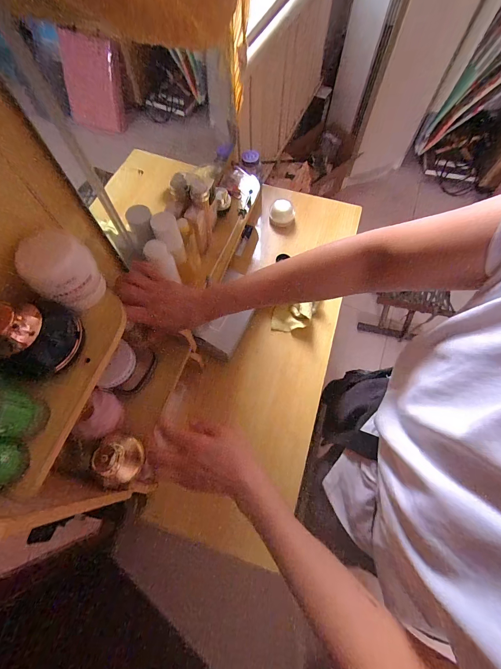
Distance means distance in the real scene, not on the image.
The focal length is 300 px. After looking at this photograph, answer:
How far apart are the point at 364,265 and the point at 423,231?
64mm

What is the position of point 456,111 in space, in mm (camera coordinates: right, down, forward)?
(1029, -1117, 1419)

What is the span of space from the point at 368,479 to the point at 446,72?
1953 mm

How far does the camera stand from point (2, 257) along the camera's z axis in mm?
252

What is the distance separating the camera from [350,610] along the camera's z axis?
0.31 metres

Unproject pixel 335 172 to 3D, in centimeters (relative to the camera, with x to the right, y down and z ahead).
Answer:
(46.3, -88.3, 157.2)

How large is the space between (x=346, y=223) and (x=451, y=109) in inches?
49.21

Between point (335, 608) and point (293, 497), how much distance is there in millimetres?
240

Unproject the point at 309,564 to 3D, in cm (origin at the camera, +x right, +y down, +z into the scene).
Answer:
(6.3, 24.2, 34.2)

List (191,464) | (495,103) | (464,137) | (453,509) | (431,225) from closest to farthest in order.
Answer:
(453,509) → (431,225) → (191,464) → (495,103) → (464,137)

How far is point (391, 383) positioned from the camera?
370 millimetres

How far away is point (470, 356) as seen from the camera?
0.23 metres

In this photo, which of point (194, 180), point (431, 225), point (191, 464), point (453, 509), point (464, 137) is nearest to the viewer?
point (453, 509)

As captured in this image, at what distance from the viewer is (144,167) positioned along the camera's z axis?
0.86 meters

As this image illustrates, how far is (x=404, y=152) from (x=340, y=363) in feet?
4.37

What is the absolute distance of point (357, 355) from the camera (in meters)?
1.29

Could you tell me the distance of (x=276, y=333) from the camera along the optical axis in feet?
2.25

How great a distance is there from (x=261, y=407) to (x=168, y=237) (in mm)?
363

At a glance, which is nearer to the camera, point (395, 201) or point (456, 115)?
point (456, 115)

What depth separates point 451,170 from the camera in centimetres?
166.2

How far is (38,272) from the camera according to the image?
0.903 ft

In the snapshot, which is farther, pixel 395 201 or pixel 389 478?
pixel 395 201

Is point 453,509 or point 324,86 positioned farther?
point 324,86
